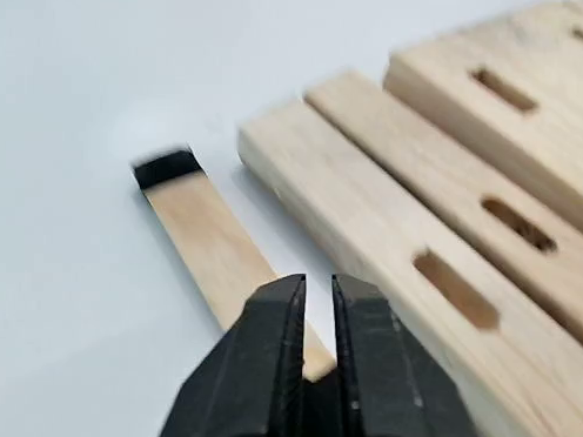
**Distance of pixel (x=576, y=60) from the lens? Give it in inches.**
7.4 inches

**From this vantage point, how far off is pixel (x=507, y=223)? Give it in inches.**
5.2 inches

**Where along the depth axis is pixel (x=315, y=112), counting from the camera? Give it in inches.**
6.7 inches

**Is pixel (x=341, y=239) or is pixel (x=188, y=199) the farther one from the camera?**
Pixel (x=188, y=199)

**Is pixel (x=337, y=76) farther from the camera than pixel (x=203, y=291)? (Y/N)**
Y

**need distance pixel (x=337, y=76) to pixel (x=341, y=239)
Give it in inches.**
3.8 inches

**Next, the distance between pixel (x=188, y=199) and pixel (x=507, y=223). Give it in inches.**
5.0 inches

